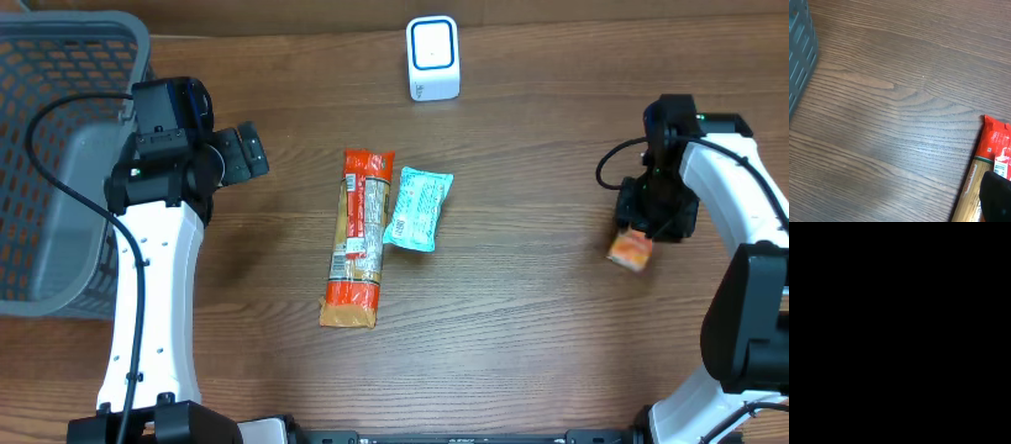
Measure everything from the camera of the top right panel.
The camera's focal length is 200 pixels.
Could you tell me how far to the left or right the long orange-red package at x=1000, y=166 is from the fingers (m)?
right 0.168 metres

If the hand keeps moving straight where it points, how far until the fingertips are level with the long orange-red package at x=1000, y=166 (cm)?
13.0 centimetres

